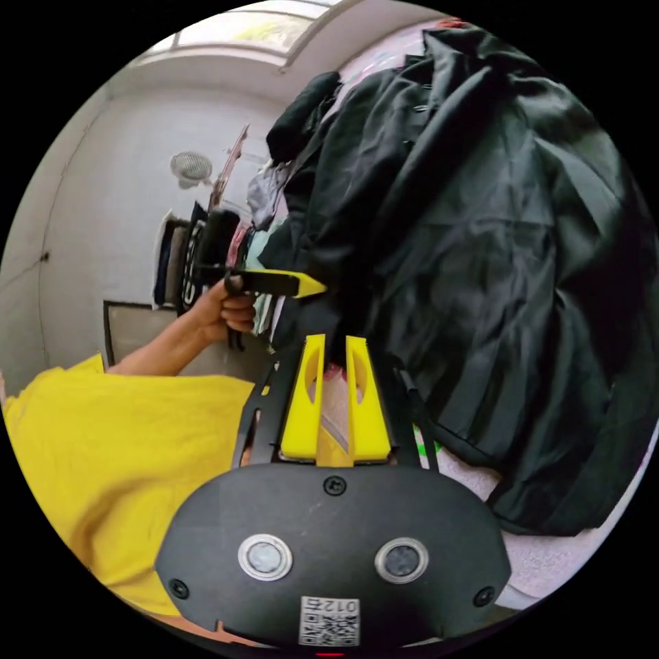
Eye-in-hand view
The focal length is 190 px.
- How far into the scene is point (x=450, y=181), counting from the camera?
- ~0.17 meters.
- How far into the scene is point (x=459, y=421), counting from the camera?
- ~0.16 meters.
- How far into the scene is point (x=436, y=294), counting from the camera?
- ~0.21 meters.
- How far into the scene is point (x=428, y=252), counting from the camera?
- ~0.21 meters.
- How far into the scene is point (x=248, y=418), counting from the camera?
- ~0.07 meters.
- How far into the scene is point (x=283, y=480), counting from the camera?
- ~0.04 meters.
